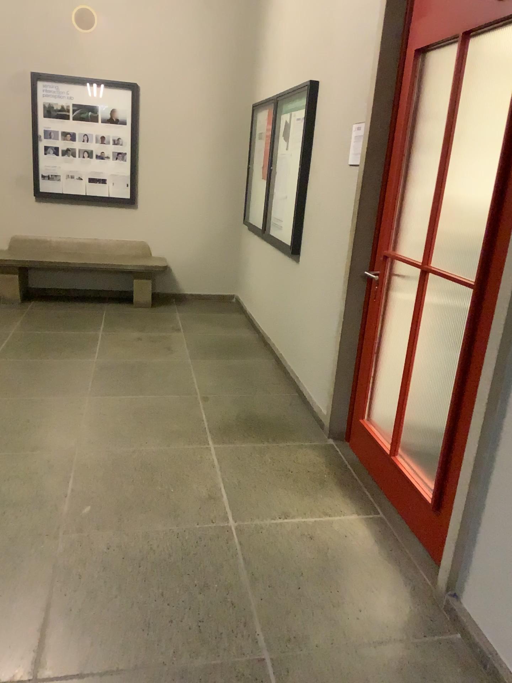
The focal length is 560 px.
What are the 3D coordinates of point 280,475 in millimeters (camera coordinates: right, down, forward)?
(124, 701, 2801)

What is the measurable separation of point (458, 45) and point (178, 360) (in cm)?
283

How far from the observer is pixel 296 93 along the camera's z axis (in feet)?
13.1

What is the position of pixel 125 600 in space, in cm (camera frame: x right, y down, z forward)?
(-44, 91, 193)

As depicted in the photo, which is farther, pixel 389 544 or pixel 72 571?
pixel 389 544

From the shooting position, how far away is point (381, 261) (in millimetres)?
2746

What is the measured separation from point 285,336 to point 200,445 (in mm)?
1480

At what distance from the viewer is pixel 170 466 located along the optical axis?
2789mm

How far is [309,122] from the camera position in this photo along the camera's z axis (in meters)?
3.78

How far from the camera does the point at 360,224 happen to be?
9.53 feet

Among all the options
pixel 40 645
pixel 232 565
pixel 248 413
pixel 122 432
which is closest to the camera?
pixel 40 645

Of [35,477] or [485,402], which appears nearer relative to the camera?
[485,402]

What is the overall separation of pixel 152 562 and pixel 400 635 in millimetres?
915

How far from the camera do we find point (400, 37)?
8.62ft

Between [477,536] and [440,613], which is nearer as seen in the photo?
[477,536]

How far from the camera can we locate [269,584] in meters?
2.06

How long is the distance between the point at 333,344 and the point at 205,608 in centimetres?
165

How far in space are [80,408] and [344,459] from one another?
1.56 m

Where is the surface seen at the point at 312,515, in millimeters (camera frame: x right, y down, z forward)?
(252, 800, 2490)

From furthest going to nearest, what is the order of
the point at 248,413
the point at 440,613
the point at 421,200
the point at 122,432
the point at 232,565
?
the point at 248,413 → the point at 122,432 → the point at 421,200 → the point at 232,565 → the point at 440,613

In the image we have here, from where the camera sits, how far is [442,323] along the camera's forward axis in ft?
7.72

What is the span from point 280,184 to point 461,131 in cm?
240

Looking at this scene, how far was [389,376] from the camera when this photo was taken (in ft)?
9.54
